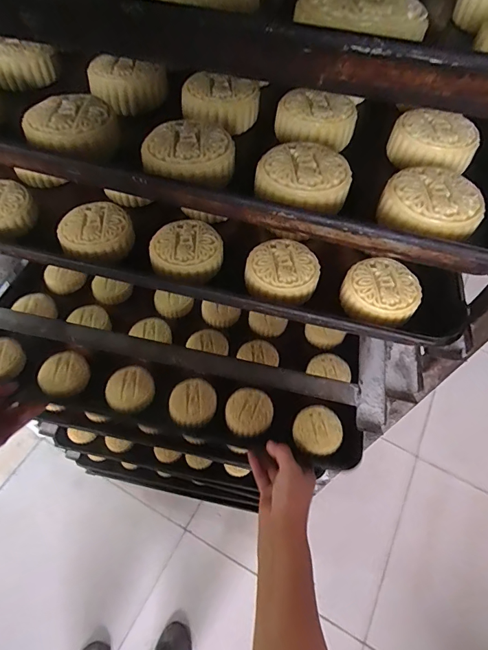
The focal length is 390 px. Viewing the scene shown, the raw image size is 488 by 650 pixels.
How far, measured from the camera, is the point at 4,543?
1.232 metres

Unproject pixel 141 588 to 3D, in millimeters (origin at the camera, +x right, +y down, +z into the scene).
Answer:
(-303, 777, 1162)

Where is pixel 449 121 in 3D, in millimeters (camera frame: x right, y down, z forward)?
(166, -165, 319)

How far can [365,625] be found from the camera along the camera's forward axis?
1167mm

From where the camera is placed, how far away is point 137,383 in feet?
1.865

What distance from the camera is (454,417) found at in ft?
4.883

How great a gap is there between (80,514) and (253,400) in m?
1.035

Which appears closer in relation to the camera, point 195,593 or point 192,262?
point 192,262

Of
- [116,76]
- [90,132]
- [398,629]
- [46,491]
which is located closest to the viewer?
[90,132]

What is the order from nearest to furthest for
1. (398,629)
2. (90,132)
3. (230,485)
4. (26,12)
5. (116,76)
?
(26,12), (90,132), (116,76), (230,485), (398,629)

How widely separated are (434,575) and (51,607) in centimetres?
115.7

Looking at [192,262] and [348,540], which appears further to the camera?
[348,540]

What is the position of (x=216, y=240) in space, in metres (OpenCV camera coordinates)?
(-0.025, -0.079, 0.368)

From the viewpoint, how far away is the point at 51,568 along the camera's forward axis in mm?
1206

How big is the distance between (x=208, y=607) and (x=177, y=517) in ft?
0.862

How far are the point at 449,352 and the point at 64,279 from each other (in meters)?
0.604

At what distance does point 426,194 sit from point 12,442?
4.848 feet

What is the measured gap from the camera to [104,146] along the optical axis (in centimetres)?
29.5

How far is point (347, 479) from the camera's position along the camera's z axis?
1.371 metres

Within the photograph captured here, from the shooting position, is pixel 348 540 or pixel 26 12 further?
pixel 348 540

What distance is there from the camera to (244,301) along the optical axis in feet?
1.091

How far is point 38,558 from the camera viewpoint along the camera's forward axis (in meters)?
1.218
